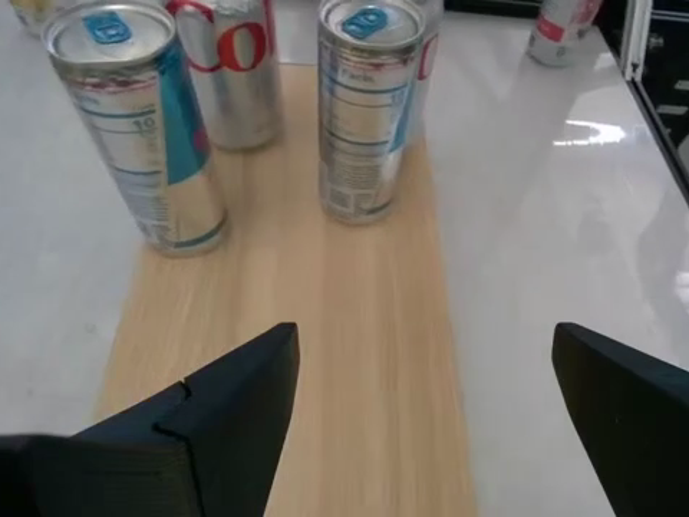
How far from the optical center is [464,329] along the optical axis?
1.132ft

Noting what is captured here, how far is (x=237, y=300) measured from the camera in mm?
310

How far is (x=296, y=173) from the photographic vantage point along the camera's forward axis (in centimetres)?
38.0

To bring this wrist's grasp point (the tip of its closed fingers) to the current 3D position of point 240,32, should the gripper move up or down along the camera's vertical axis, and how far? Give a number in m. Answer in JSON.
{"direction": "up", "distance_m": 0.157}

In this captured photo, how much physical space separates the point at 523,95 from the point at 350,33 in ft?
1.153

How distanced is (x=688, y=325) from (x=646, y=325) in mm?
38

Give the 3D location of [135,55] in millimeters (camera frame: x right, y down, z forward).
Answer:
(-90, -88, 209)

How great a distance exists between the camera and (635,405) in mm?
73

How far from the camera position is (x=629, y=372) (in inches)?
2.92

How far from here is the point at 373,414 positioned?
27.3cm

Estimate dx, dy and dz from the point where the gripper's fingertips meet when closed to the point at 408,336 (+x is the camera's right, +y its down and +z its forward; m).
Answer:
(0.023, 0.032, 0.200)

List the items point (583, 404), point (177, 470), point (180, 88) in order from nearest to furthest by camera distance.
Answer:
point (177, 470) → point (583, 404) → point (180, 88)

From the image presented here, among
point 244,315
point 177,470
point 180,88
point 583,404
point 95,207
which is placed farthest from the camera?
point 95,207

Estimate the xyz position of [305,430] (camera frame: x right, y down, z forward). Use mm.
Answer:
(-22, 97, 264)

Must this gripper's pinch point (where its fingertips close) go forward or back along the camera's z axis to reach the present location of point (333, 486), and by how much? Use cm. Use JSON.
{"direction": "forward", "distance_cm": 13.7}

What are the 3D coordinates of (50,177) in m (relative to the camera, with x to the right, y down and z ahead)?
(-0.253, -0.070, 0.423)

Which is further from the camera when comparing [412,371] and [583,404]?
[412,371]

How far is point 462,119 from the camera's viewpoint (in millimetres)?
473

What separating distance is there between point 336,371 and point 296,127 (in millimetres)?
228

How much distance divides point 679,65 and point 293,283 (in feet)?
2.411

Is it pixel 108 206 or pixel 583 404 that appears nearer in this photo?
pixel 583 404

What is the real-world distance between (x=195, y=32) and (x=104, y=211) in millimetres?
191

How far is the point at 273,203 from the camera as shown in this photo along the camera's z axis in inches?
14.15

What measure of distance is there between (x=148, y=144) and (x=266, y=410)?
0.658ft

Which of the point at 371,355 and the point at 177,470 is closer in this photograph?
the point at 177,470

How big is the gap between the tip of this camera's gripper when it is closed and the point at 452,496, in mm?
179

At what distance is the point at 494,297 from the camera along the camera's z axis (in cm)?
36.1
